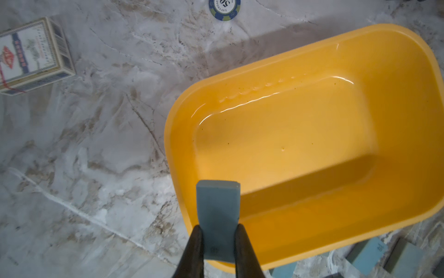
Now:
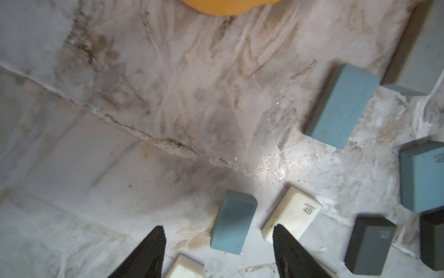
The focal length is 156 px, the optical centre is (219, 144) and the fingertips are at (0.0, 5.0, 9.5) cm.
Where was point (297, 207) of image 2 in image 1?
out of view
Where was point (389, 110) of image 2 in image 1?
[313, 259]
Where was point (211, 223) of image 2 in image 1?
out of view
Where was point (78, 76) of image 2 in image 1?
[153, 239]
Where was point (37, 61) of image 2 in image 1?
[135, 232]
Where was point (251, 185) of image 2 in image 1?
out of view
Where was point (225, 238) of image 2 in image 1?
out of view
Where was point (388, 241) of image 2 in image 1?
out of view
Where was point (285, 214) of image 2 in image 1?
out of view
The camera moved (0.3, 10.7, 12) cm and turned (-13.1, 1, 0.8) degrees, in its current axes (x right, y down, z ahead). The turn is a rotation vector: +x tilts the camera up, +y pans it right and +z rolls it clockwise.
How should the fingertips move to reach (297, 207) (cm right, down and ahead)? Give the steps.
In image 1: out of view, so can't triangulate
Depth: about 11.1 cm
Right of the camera: about 5.5 cm
Down from the camera: about 4.2 cm
Offset = (right, down, depth) - fingertips = (5.5, 4.2, 11.1) - (0.0, 5.0, 9.5) = (5.5, -0.8, 1.6) cm
Would closing now pinch that exact spot? no
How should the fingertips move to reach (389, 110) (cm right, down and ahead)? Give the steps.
In image 1: (313, 259)
Lens distortion: small, but non-square pixels can throw off triangulation
Depth: about 10.6 cm
Right of the camera = (x - centre x) * depth / focal length = (389 - 219) * 10.6 / 156 = 11.6 cm
Down from the camera = (y - centre y) * depth / focal length = (110 - 144) * 10.6 / 156 = -2.3 cm
Offset = (right, down, depth) - fingertips = (11.6, -2.3, 10.6) - (0.0, 5.0, 9.5) = (11.6, -7.3, 1.1) cm
Would closing now pinch that exact spot? no
